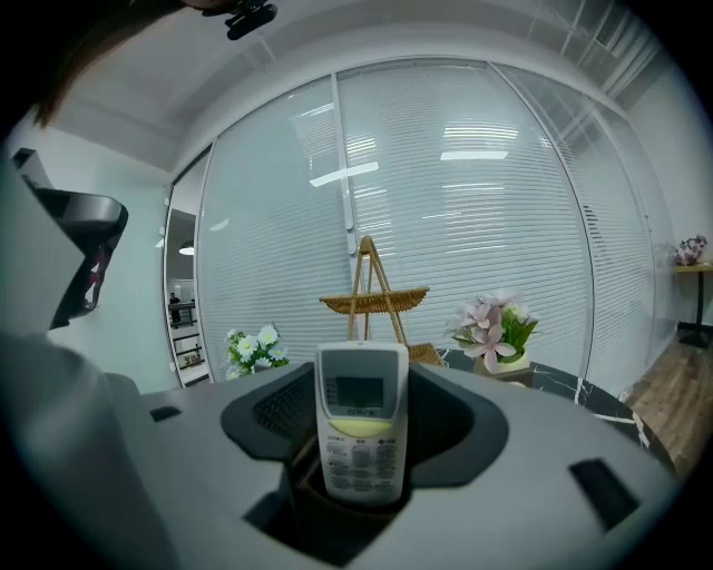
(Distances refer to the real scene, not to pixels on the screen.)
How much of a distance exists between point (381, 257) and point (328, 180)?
1.358ft

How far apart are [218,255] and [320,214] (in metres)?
0.677

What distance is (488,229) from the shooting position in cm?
49.9

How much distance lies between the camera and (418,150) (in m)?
0.560

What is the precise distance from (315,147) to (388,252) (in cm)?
63.4

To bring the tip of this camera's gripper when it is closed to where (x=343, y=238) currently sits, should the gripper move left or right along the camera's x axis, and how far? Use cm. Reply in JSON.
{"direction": "left", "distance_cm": 4.8}

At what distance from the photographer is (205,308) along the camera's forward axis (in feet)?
2.765

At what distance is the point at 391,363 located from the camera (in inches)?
3.59

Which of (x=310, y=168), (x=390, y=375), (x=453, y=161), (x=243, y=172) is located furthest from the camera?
(x=243, y=172)

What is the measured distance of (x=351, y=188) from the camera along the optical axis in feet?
2.042

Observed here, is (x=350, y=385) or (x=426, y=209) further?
(x=426, y=209)

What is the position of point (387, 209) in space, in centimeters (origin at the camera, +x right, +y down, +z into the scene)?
(10.9, -27.0, 59.3)

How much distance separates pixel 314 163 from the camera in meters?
0.674

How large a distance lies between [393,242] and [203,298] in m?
1.170

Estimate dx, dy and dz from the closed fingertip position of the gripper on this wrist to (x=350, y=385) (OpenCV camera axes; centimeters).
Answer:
(0.2, 1.0, -1.3)

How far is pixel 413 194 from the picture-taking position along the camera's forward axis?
56.8 centimetres

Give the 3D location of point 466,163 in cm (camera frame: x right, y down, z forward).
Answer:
(42.5, -46.9, 51.2)

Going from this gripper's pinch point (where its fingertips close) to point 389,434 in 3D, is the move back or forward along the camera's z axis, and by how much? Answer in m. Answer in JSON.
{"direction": "back", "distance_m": 0.022}

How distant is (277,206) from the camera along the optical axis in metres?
0.712

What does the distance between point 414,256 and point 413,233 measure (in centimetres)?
8.5

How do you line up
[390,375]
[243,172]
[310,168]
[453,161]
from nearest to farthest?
[390,375]
[453,161]
[310,168]
[243,172]

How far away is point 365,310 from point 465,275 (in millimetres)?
431

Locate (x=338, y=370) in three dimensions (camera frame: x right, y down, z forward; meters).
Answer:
(-0.012, 0.053, 0.094)

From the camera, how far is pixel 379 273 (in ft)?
0.925

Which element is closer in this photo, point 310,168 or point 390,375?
point 390,375

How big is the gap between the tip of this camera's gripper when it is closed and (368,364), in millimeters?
20

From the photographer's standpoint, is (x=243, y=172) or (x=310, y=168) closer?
(x=310, y=168)
